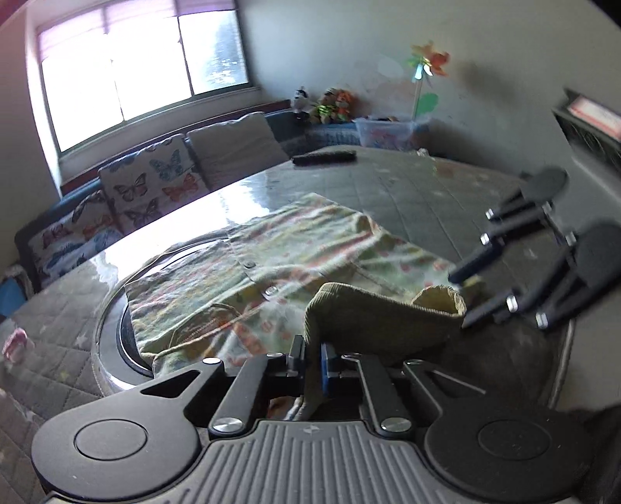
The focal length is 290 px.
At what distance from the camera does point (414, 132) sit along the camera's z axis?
1.44m

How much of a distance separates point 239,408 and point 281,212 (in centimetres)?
41.0

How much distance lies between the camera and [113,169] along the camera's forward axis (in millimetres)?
1359

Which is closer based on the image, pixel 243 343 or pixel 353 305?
pixel 353 305

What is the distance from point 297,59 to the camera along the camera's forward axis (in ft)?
6.63

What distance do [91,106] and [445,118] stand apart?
9.313 ft

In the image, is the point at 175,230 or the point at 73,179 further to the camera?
the point at 73,179

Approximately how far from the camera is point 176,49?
1929 mm

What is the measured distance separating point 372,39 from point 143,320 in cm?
211.6

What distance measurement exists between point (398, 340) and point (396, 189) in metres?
0.38

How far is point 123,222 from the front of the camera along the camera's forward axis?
1.44 meters

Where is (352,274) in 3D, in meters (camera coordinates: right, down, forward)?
(0.040, 0.002, 0.290)

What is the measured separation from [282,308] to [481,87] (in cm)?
173.6

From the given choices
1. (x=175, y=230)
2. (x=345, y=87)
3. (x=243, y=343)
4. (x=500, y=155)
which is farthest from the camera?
(x=345, y=87)

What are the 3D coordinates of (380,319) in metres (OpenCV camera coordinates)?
(0.039, 0.027, 0.163)

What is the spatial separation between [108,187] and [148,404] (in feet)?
6.08

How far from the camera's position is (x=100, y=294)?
357mm

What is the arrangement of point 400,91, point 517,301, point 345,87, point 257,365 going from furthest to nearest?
point 345,87 → point 400,91 → point 517,301 → point 257,365

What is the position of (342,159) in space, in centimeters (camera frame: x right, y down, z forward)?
(7.5, -28.3, 67.8)

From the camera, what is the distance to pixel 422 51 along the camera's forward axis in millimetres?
1185

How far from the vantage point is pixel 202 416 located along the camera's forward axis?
6.7cm

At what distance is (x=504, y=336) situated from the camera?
8.01 inches

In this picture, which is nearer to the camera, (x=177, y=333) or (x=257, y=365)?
(x=257, y=365)
